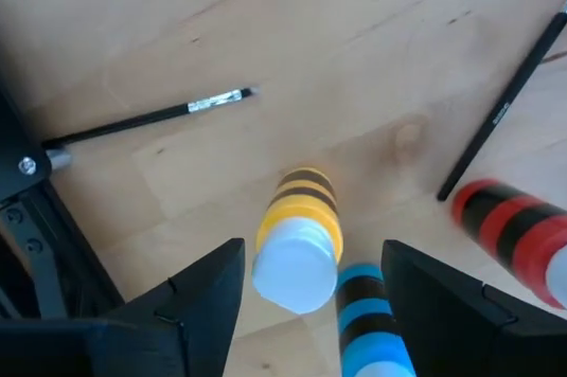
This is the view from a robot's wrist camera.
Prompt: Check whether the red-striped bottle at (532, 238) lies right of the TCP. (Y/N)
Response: Y.

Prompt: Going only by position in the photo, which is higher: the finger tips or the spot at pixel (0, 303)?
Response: The finger tips.

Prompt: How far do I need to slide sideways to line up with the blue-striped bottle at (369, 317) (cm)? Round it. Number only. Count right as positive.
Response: +3

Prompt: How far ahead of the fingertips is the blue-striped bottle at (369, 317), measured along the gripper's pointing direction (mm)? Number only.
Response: 34

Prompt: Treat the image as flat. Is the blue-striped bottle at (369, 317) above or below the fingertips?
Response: Below.

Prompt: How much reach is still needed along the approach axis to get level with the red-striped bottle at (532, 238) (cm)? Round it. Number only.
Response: 2

